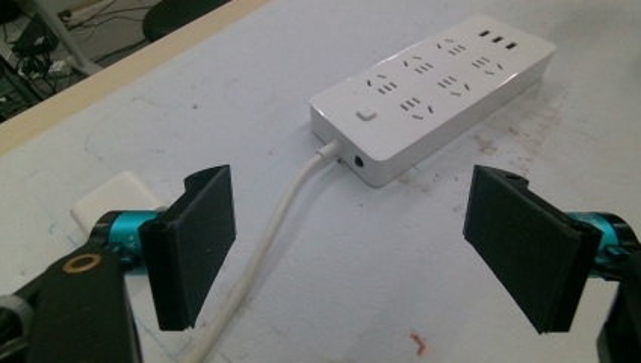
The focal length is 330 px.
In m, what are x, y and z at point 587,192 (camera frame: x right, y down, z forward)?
(0.188, 0.008, 0.229)

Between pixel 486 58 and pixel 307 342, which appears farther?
pixel 486 58

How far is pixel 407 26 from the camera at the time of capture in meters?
0.38

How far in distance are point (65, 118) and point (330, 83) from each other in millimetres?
273

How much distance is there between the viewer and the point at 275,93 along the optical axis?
0.32 metres

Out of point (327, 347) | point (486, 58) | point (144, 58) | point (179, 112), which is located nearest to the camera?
point (327, 347)

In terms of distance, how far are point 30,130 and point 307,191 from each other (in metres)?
0.30

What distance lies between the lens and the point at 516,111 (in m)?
0.28

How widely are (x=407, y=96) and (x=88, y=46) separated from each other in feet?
6.75

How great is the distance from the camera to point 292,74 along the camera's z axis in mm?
334

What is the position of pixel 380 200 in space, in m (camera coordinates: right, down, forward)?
(0.043, 0.013, 0.236)

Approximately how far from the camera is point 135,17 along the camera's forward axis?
1.90 metres

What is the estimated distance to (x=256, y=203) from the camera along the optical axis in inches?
9.50

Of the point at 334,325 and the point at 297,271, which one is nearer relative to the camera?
the point at 334,325

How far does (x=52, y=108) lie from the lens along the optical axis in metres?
0.35

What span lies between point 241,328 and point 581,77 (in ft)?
1.19

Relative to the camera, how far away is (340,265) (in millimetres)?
208

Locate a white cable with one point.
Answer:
(265, 250)
